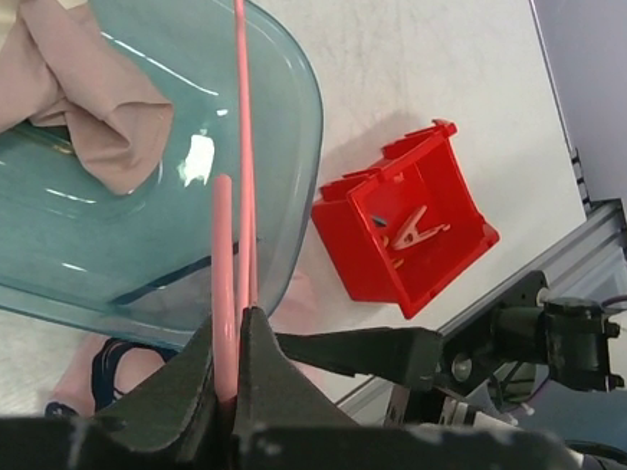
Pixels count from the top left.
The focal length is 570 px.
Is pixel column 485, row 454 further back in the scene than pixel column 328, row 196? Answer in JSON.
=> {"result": false}
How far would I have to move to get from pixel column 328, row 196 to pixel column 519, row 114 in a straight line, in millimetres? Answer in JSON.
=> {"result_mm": 331}
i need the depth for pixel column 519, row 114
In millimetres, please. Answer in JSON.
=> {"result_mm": 710}
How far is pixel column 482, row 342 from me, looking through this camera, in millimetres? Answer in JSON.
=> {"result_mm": 628}
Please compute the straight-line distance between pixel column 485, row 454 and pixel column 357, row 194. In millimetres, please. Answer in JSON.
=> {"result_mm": 419}
